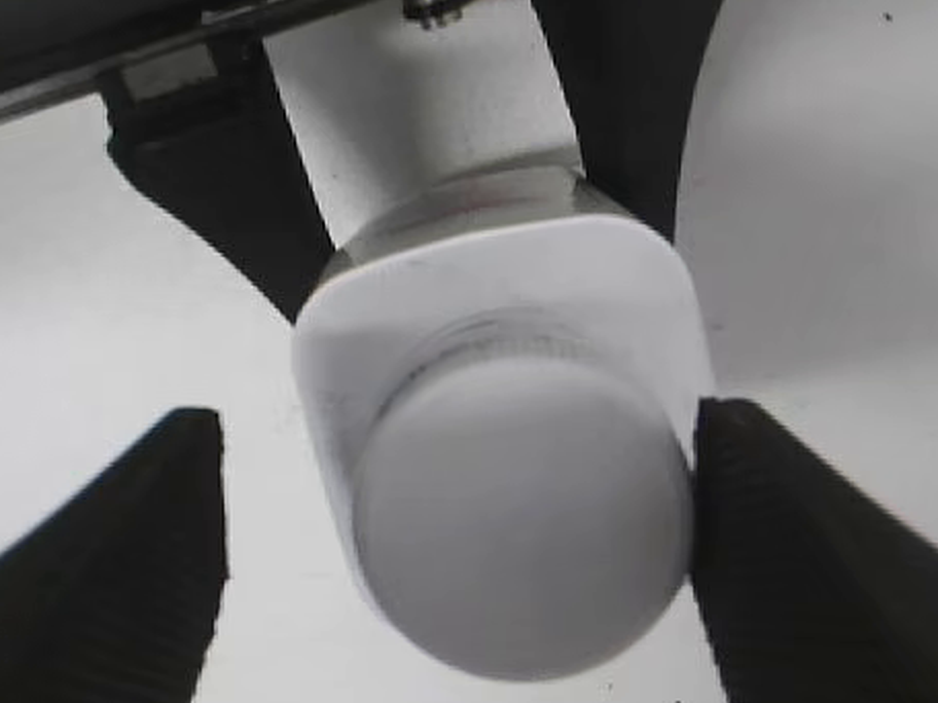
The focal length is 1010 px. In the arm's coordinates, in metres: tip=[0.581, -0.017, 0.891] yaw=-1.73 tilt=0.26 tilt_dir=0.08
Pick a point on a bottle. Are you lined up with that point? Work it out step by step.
Bottle: pixel (496, 297)
Spot straight below the gripper: (460, 480)
Offset right in the picture ≈ 0.004 m
Offset up in the picture ≈ 0.020 m
Picture right, in the arm's axes = (cos(yaw), sin(yaw)) = (cos(-1.73), sin(-1.73)) = (-0.159, -0.987)
Picture up, in the arm's axes = (-sin(yaw), cos(yaw)) = (0.987, -0.159)
Move = offset right × picture right + offset up × picture up = 0.004 × (-0.159, -0.987) + 0.020 × (0.987, -0.159) = (0.019, -0.007) m
New position = tip + move = (0.581, -0.017) + (0.019, -0.007) = (0.600, -0.024) m
Length of the move = √(0.019² + (-0.007)²) = 0.02025 m
Lined up (within 0.02 m)? 0.02025 ≥ 0.02, so no
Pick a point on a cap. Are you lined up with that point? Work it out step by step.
Cap: pixel (517, 523)
Spot straight below the gripper: (460, 480)
Offset right in the picture ≈ 0.007 m
Offset up in the picture ≈ 0.001 m
Picture right, in the arm's axes = (cos(yaw), sin(yaw)) = (cos(-1.73), sin(-1.73)) = (-0.159, -0.987)
Picture up, in the arm's axes = (-sin(yaw), cos(yaw)) = (0.987, -0.159)
Move = offset right × picture right + offset up × picture up = 0.007 × (-0.159, -0.987) + 0.001 × (0.987, -0.159) = (0.000, -0.007) m
New position = tip + move = (0.581, -0.017) + (0.000, -0.007) = (0.581, -0.024) m
Length of the move = √(0.000² + (-0.007)²) = 0.007 m
Lined up (within 0.02 m)? 0.007 < 0.02, so yes
